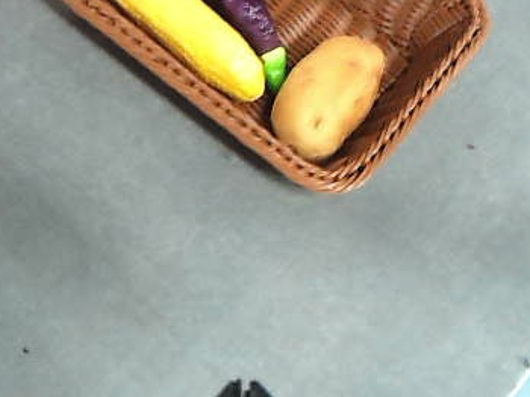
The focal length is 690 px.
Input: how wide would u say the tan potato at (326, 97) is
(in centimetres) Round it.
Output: 6 cm
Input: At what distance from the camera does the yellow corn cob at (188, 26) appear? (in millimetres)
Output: 460 mm
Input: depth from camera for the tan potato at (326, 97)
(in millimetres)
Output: 458 mm
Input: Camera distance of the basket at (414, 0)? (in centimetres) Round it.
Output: 50 cm
